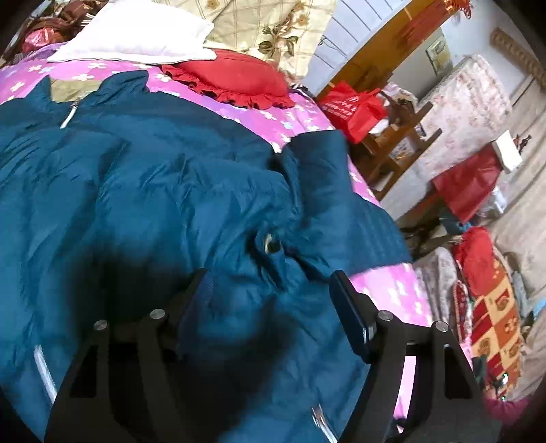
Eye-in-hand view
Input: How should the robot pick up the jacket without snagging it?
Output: Grip a thick fold of the fabric away from the zip and lift it slowly.
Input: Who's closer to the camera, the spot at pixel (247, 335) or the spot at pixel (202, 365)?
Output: The spot at pixel (202, 365).
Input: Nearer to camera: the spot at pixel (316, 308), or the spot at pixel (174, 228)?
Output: The spot at pixel (174, 228).
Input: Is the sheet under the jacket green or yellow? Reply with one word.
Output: Pink
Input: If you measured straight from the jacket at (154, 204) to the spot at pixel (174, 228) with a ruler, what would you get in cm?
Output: About 3 centimeters.
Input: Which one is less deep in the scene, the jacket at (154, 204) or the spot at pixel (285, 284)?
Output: The jacket at (154, 204).
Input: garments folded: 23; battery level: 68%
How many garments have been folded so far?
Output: So far, 23 garments have been folded.
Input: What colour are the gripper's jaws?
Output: The gripper's jaws are black.
